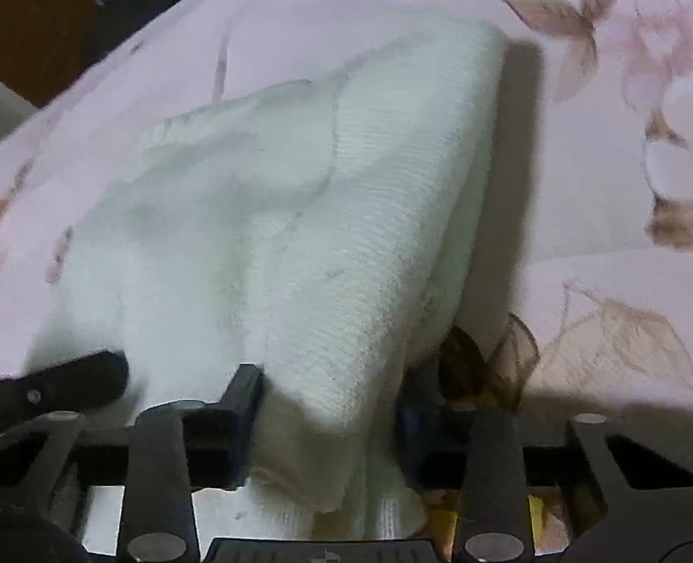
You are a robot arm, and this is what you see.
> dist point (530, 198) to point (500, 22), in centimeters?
8.2cm
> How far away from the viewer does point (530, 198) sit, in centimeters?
15.8cm
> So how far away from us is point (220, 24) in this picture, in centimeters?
34.4cm
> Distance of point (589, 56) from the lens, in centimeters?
16.5cm
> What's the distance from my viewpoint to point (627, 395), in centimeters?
11.9cm
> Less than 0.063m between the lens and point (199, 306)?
no
